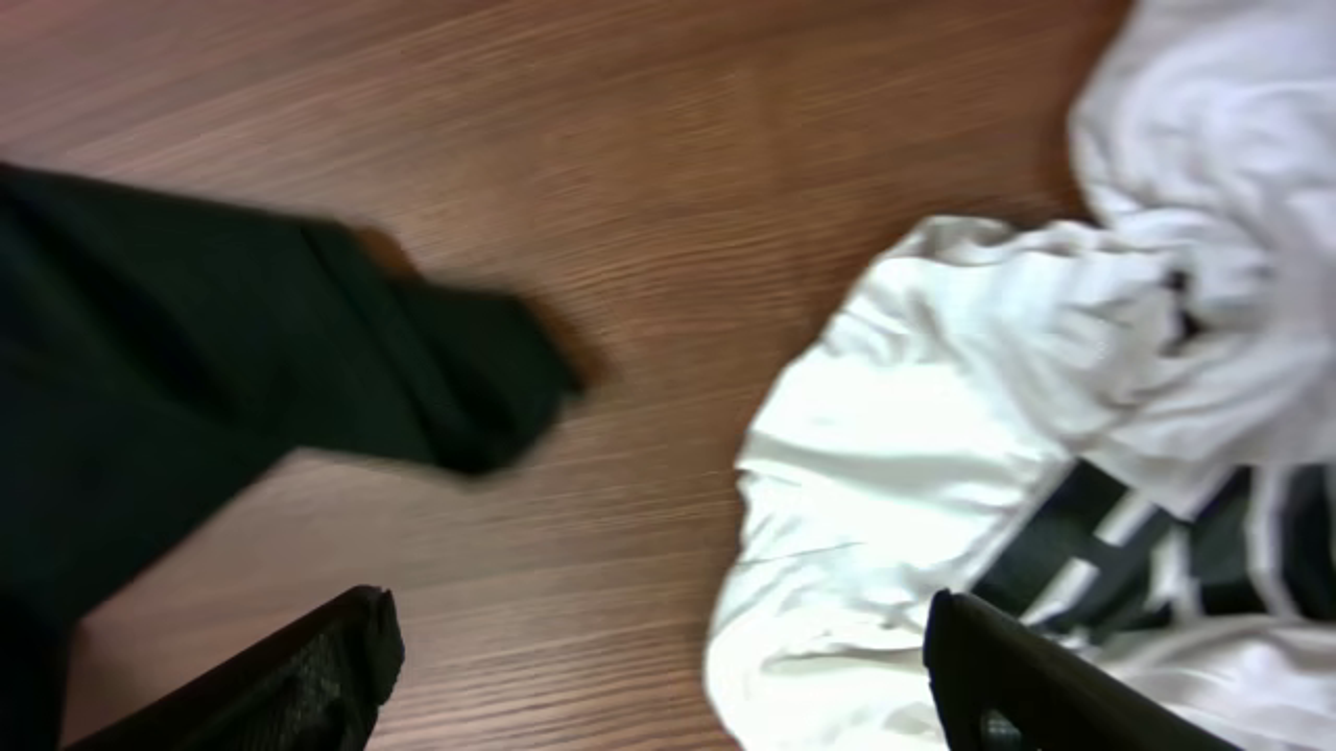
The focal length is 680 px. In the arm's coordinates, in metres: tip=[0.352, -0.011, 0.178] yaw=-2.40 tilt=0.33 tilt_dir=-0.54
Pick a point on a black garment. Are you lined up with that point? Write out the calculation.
Black garment: at (216, 343)
Going straight down, the gripper lands at: (708, 406)
Offset right in the picture ≈ -0.223 m
Offset up in the picture ≈ 0.024 m
Picture right, in the arm's axes = (cos(yaw), sin(yaw)) = (cos(-2.40), sin(-2.40)) = (-0.737, -0.675)
Picture up, in the arm's axes = (-sin(yaw), cos(yaw)) = (0.675, -0.737)
Move = offset right × picture right + offset up × picture up = -0.223 × (-0.737, -0.675) + 0.024 × (0.675, -0.737) = (0.181, 0.133) m
Target = tip + move = (0.352, -0.011) + (0.181, 0.133) = (0.533, 0.122) m
Length of the move = √(0.181² + 0.133²) = 0.225 m
Lined up (within 0.02 m)? 0.225 ≥ 0.02, so no
